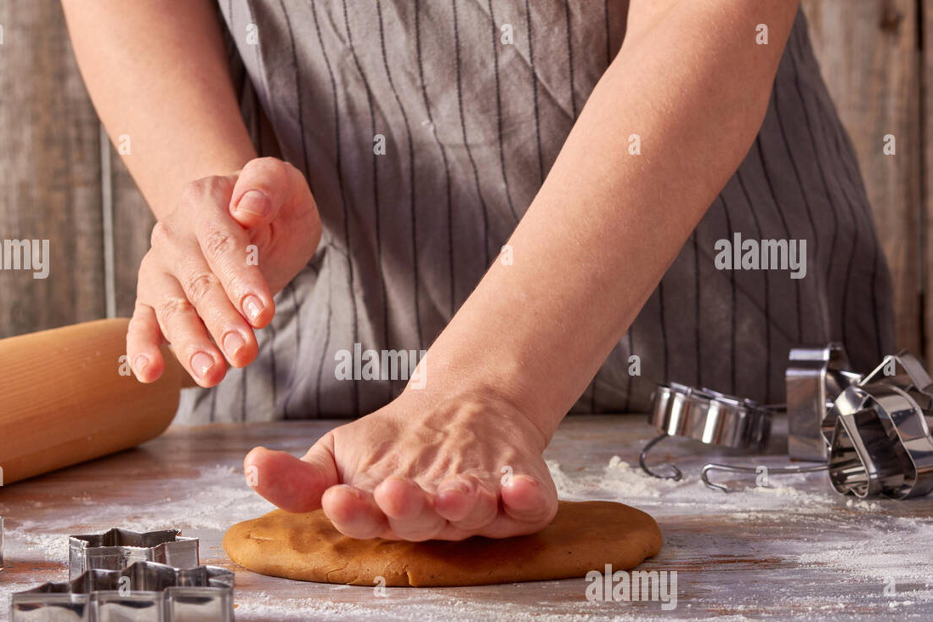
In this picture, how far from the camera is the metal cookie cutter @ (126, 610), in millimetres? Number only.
551
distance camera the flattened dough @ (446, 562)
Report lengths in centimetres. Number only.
63.6
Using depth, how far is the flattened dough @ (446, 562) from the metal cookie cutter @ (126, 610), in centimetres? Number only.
14.0
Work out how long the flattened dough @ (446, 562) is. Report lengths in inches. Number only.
6.6
